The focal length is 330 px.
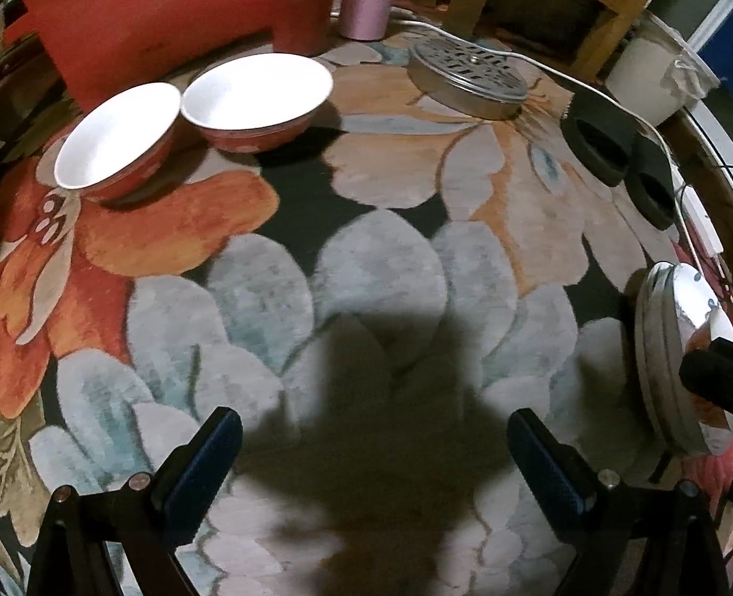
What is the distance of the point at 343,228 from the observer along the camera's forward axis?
209mm

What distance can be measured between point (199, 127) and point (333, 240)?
0.117 metres

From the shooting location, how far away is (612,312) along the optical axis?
0.744 feet

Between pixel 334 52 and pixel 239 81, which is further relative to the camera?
pixel 334 52

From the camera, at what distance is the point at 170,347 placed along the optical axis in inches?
6.45

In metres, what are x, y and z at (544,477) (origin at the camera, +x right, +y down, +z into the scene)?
(0.051, 0.051, 0.074)

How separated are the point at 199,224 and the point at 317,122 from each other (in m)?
0.128

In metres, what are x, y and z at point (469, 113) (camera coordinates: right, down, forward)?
(0.101, -0.186, 0.282)

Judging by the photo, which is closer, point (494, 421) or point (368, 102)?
point (494, 421)

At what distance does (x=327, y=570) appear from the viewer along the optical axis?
0.434 ft

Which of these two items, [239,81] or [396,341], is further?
[239,81]

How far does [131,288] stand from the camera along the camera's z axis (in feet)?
0.561

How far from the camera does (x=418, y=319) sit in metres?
0.194

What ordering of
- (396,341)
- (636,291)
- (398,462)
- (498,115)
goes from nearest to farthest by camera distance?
(398,462) < (396,341) < (636,291) < (498,115)

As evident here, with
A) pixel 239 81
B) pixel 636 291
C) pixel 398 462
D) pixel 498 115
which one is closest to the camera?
pixel 398 462

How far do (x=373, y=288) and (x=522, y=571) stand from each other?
214 millimetres

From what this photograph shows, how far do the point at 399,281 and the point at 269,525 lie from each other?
16.1 cm

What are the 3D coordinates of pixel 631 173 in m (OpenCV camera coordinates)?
(0.335, -0.168, 0.298)

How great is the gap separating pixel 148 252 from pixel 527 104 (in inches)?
16.90

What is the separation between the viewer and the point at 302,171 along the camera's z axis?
0.222 m

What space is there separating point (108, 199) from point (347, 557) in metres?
0.274

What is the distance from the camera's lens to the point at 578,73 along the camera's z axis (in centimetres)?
40.4

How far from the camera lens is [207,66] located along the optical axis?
265 millimetres
